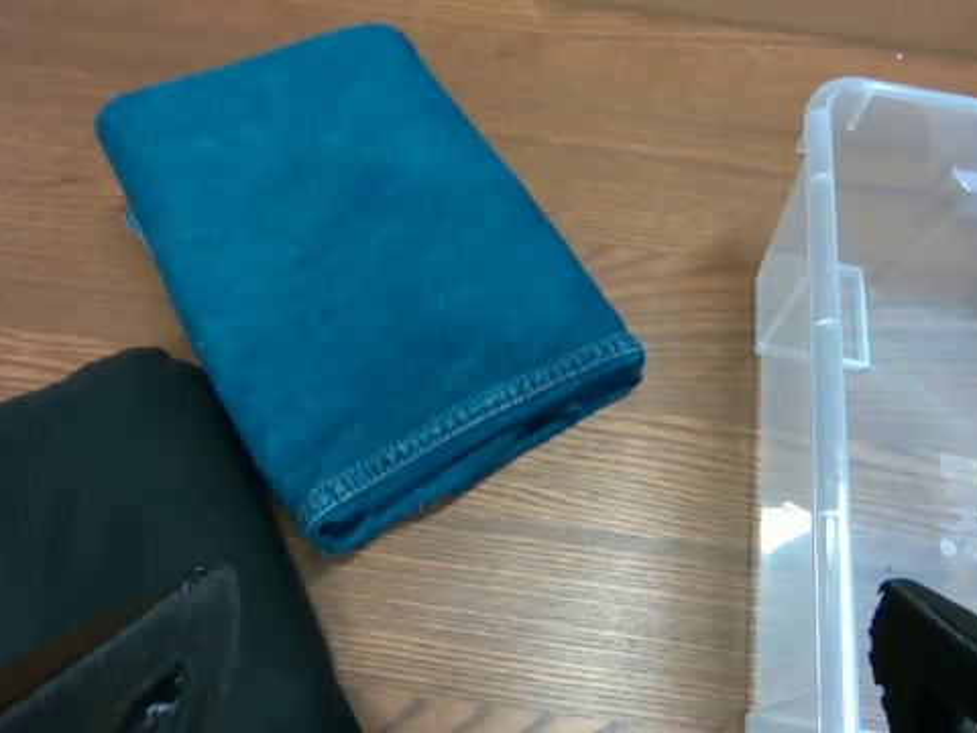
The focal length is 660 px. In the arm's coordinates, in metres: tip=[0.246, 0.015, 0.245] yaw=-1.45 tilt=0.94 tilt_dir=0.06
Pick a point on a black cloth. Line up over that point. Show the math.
Black cloth: at (82, 532)
Going straight down, the gripper lands at: (506, 680)
Gap right in the image ≈ -0.192 m
Gap up in the image ≈ 0.055 m
Image right, in the arm's axes = (cos(yaw), sin(yaw)) = (cos(-1.45), sin(-1.45)) = (0.121, -0.993)
Image up, in the arm's axes = (-sin(yaw), cos(yaw)) = (0.993, 0.121)
Move = gap right × image right + gap up × image up = -0.192 × (0.121, -0.993) + 0.055 × (0.993, 0.121) = (0.031, 0.197) m
Goal = tip + move = (0.246, 0.015) + (0.031, 0.197) = (0.277, 0.212) m
Distance to move = √(0.031² + 0.197²) = 0.199 m
Already lined up (within 0.02 m)? 0.199 ≥ 0.02, so no
